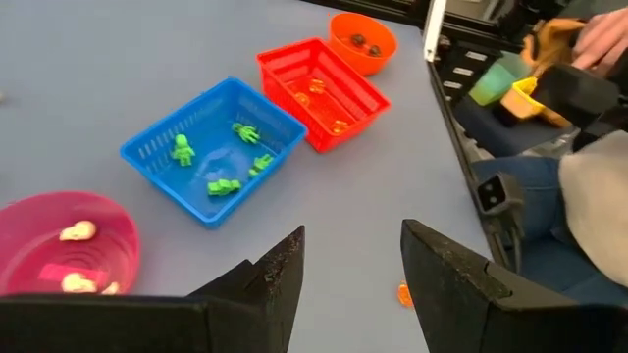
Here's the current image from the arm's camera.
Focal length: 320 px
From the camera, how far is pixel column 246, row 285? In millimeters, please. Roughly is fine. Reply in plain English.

Along the camera's viewing axis, pixel column 246, row 285 is 63 millimeters out.

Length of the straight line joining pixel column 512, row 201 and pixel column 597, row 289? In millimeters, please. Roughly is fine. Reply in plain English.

Straight-line distance, pixel column 512, row 201 to pixel column 597, row 289: 364 millimeters.

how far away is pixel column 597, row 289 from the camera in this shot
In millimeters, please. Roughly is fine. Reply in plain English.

Pixel column 597, row 289 is at a depth of 565 millimeters.

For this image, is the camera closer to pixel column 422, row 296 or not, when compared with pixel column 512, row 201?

Yep.

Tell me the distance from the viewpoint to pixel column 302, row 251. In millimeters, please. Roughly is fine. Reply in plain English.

Along the camera's viewing axis, pixel column 302, row 251 is 96 millimeters out.

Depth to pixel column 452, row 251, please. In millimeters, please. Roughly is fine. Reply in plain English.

Pixel column 452, row 251 lies at roughly 79 millimeters from the camera.

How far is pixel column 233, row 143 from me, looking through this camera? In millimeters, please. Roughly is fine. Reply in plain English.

Judging by eye, pixel column 233, row 143 is 379 millimeters from the camera.

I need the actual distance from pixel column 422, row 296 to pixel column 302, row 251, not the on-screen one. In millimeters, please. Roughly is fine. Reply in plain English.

The Euclidean distance from pixel column 422, row 296 to pixel column 302, row 251 measures 36 millimeters.

